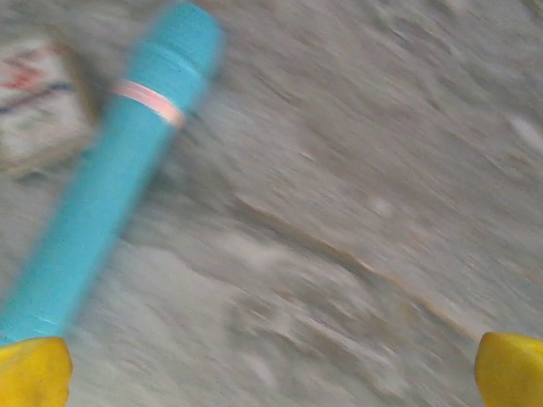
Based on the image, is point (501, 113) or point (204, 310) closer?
point (204, 310)

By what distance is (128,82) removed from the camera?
22.1 centimetres

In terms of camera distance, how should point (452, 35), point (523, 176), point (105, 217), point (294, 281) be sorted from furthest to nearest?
point (452, 35) → point (523, 176) → point (294, 281) → point (105, 217)

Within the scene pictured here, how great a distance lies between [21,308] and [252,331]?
0.115 meters

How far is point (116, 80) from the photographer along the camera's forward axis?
0.263m

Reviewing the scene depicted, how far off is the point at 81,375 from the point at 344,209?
6.77 inches

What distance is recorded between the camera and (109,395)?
20.7cm

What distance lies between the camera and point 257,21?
28.3 centimetres

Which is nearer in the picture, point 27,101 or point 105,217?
point 105,217

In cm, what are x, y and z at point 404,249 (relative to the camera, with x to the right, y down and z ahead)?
(7.8, 2.7, 23.8)

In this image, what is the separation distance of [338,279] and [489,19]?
0.221 meters

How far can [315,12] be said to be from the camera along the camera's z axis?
288 mm

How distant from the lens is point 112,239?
231mm

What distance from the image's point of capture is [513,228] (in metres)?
0.245

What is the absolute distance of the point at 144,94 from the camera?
8.58 inches

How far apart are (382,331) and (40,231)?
0.665 ft

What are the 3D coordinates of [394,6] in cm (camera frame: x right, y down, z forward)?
(8.9, -14.2, 29.2)

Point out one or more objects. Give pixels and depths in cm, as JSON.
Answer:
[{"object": "teal tube", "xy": [110, 196], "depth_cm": 21.0}]
